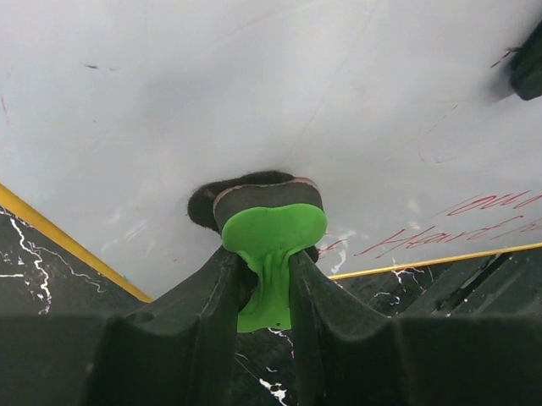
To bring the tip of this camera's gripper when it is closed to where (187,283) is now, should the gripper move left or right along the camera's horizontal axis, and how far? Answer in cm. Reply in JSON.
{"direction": "left", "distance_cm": 1.9}

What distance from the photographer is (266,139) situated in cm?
10.5

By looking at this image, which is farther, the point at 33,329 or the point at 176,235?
the point at 176,235

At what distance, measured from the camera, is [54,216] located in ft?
0.393

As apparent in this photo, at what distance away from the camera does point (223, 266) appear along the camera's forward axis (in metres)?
0.113

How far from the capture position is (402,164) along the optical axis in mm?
132

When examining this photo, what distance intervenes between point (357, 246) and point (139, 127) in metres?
0.152

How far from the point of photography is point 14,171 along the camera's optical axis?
0.321 feet

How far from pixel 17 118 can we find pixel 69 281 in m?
0.223

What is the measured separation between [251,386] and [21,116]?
0.903 ft

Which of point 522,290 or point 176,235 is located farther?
point 522,290

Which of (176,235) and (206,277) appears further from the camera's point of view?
(176,235)

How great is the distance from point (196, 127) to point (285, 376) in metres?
0.262

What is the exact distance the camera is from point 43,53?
71 millimetres

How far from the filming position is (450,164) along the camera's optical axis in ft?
0.452

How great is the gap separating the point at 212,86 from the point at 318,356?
0.062 m

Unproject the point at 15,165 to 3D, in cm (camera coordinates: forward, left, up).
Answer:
(9.6, 6.8, 1.0)

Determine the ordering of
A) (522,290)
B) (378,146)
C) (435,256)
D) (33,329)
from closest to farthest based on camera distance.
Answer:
(33,329) → (378,146) → (435,256) → (522,290)

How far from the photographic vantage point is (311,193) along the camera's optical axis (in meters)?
0.118

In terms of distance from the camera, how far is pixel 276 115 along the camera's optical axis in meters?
0.097

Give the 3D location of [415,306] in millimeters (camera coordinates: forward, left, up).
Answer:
(311, -123, -88)

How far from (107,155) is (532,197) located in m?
0.205

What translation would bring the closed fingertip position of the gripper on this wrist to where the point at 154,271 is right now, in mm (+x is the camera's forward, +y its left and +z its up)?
(32, 55, -15)

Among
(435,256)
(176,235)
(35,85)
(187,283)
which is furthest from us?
(435,256)

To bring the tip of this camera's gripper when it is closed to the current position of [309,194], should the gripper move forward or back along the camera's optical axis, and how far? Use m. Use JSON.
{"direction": "back", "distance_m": 0.032}

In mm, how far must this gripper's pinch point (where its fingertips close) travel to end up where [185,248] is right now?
38

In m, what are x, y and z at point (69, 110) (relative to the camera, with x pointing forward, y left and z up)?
(0.085, 0.047, 0.022)
